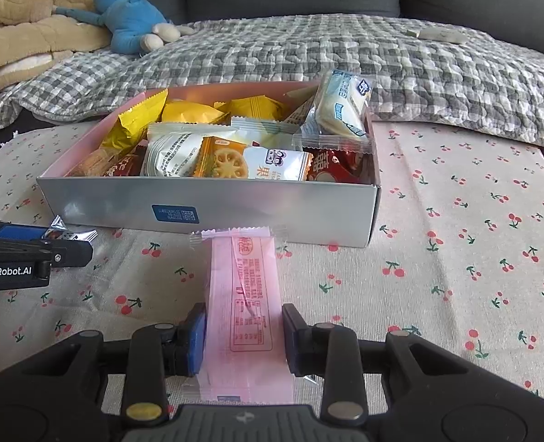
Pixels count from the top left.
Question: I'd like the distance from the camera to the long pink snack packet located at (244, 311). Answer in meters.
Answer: The range from the camera to the long pink snack packet located at (244, 311) is 0.130 meters.

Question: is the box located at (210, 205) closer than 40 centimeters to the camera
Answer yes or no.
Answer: Yes.

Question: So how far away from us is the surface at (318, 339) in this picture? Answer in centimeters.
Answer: The distance from the camera to the surface at (318, 339) is 9.7 centimeters.

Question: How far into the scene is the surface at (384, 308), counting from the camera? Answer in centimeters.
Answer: The camera is separated from the surface at (384, 308) by 17.0 centimeters.

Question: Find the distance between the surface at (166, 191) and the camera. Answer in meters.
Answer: The surface at (166, 191) is at a depth of 0.202 meters.

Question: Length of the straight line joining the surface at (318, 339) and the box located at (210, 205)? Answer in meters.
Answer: The box located at (210, 205) lies at a distance from the surface at (318, 339) of about 0.126 meters.

